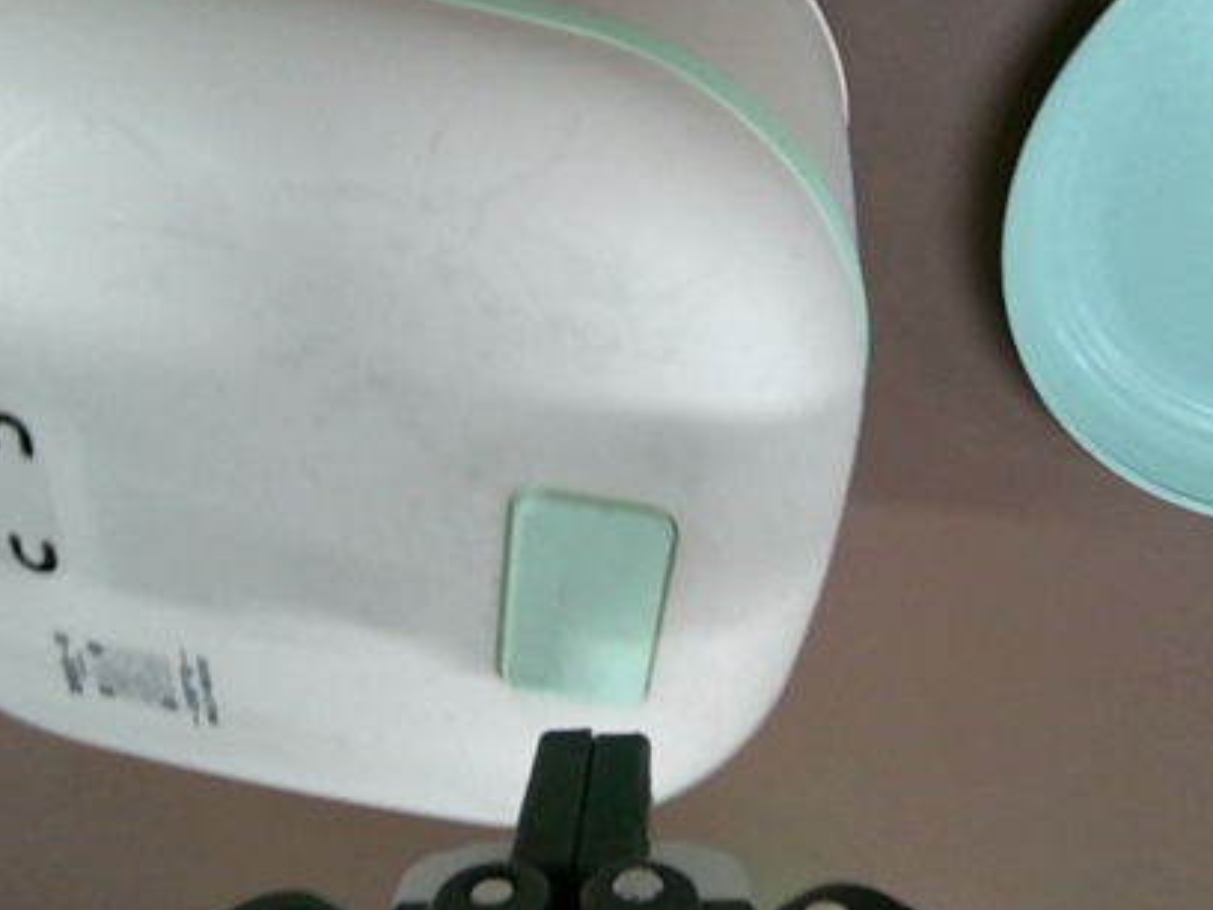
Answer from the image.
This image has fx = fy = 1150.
**Question:** How far back from the lens is the button at pixel (587, 560)? Use cm. No need to be exact. Just the number.
**Answer:** 18

